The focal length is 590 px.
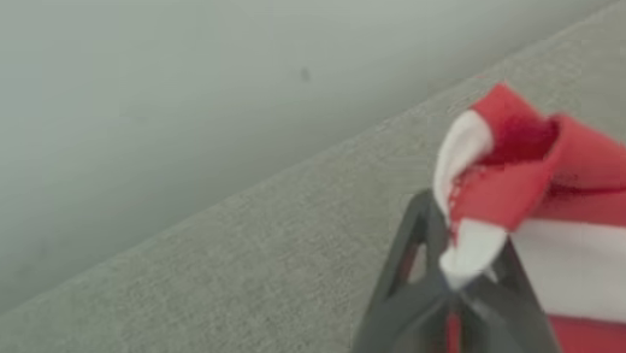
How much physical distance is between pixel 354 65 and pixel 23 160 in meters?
0.19

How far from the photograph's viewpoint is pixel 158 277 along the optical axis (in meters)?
0.18

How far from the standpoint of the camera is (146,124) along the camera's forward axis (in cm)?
35.2

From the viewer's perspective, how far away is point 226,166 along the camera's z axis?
1.220 feet

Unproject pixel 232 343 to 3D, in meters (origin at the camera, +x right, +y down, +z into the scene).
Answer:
(-0.020, 0.044, 0.158)

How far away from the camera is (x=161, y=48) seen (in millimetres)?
326

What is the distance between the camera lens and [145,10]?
0.31 metres

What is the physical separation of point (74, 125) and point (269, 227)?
18.9cm

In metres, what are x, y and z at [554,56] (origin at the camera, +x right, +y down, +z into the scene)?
(0.094, -0.047, 0.216)

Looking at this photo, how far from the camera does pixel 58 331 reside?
0.566ft

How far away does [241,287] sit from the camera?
17.0 centimetres

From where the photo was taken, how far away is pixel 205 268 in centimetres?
17.7

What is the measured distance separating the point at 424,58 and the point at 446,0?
4.0 centimetres

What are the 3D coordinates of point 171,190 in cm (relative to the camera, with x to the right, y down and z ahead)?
(-8.0, 0.9, 36.8)

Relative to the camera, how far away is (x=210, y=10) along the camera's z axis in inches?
12.73
